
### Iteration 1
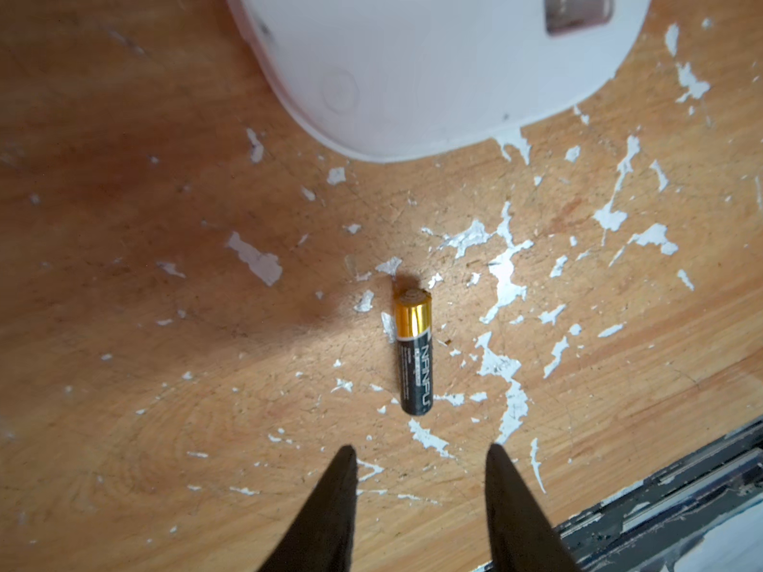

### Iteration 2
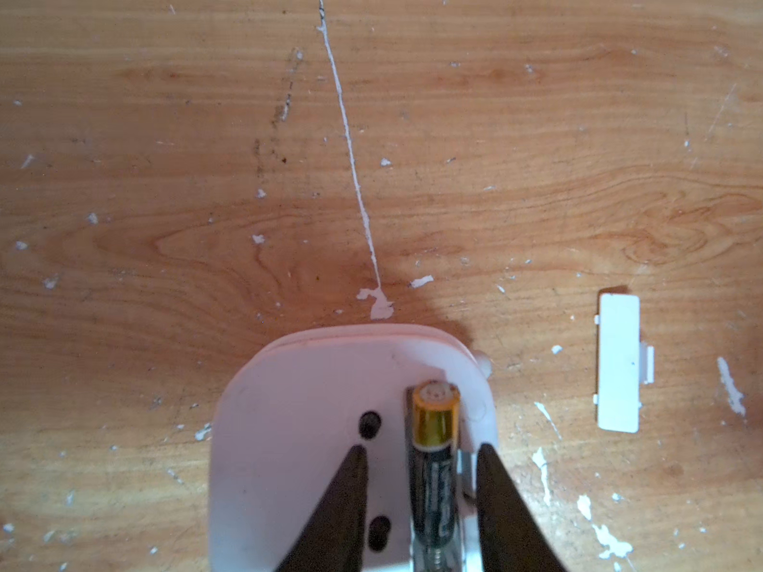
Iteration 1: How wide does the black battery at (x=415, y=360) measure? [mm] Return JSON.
{"estimate_mm": 13}
